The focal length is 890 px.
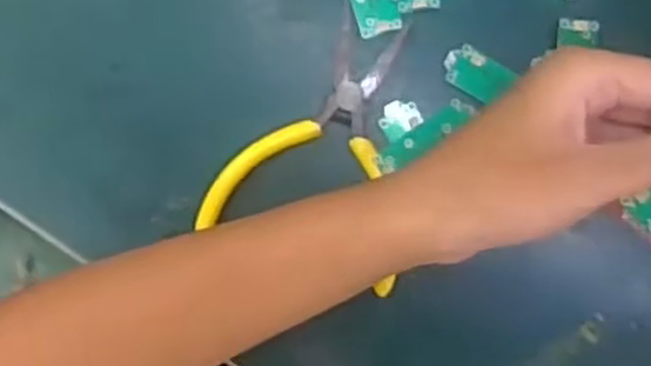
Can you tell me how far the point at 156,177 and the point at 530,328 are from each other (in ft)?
0.598

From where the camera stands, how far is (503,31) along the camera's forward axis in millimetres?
402

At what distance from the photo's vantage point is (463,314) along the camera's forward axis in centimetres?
40.2

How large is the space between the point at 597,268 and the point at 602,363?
0.144 ft

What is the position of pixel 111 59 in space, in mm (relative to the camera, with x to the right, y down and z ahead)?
(-94, -54, 409)

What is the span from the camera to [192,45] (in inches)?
15.98

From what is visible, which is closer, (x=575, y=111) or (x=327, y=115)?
(x=575, y=111)

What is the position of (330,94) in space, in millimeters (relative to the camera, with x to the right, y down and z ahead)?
(3, -39, 396)

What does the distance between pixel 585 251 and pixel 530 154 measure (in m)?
0.112

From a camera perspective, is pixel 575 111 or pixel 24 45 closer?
pixel 575 111

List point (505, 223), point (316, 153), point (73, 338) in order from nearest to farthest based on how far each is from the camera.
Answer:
point (505, 223) → point (73, 338) → point (316, 153)

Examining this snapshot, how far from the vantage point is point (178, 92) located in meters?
0.406

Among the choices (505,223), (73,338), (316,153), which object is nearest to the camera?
(505,223)

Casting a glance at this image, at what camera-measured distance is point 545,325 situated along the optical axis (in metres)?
0.397

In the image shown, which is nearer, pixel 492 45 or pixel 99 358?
pixel 99 358

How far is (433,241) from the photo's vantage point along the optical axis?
0.323 metres

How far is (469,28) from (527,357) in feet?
0.499

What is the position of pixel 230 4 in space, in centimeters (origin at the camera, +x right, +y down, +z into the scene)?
(-4.1, -7.9, 40.5)

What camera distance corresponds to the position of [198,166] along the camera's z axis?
40.5cm

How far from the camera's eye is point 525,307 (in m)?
0.397

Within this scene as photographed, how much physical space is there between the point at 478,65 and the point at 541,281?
0.335 feet

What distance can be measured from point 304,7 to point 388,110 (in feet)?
0.191

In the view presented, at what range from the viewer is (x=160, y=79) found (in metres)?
0.407
